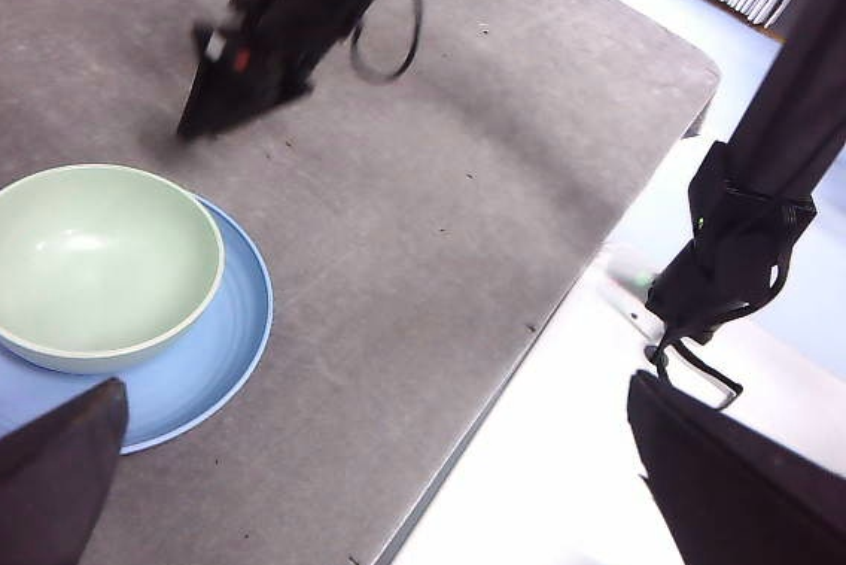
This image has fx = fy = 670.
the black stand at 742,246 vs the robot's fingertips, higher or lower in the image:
Higher.
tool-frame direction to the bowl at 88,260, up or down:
Down.
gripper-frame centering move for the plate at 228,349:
Left by 9.6 cm; down by 14.6 cm.
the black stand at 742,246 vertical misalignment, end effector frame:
Down by 10.9 cm.
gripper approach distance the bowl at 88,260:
30.5 cm.
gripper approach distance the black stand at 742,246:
34.3 cm.
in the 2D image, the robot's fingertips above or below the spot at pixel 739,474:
Above.
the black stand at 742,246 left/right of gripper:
Right.
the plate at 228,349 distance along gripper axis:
26.3 cm.
